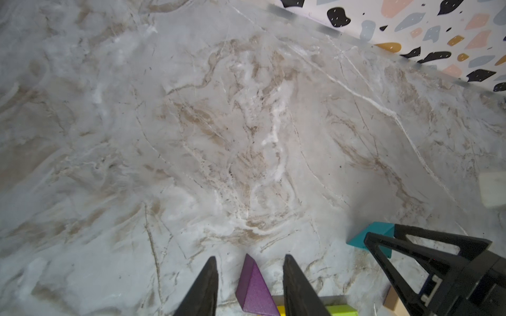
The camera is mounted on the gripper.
Input: how far from the purple wedge are the gripper tips right now
Answer in centimeters. Number only.
Output: 9.2
